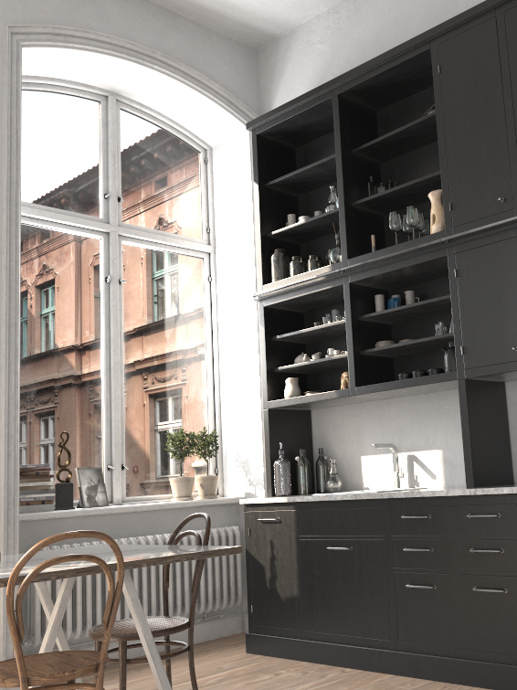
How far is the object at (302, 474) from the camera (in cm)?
537.8
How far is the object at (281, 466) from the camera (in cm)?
533.7
